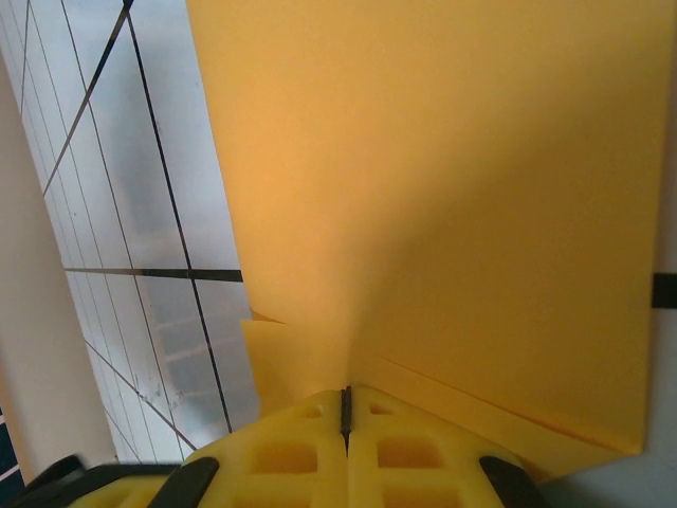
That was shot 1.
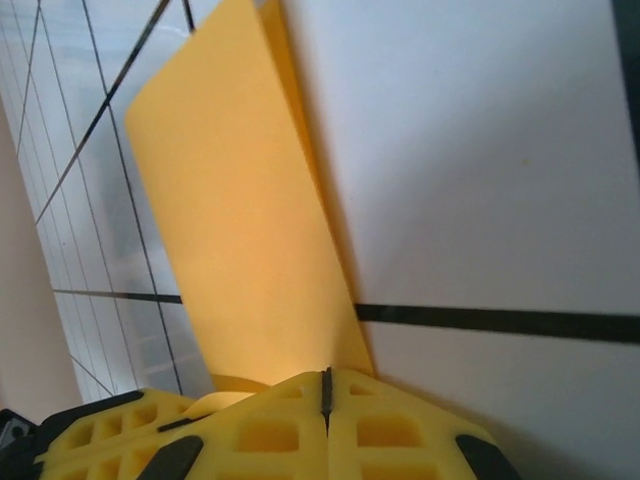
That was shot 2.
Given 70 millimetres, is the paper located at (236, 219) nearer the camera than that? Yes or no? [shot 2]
No

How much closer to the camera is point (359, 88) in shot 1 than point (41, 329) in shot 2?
537 millimetres

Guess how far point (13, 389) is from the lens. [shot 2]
About 586 millimetres

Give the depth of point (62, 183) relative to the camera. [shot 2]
About 342 millimetres

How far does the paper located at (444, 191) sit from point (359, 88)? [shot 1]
About 24 millimetres

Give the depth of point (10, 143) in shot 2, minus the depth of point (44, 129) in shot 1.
216 millimetres

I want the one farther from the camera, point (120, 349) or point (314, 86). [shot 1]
Point (120, 349)

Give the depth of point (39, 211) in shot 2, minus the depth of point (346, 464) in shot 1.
456 millimetres

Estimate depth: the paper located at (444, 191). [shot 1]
About 64 millimetres

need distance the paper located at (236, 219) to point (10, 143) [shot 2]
About 682 millimetres

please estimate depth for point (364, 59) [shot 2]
About 74 millimetres

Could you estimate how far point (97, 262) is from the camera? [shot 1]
About 336 millimetres

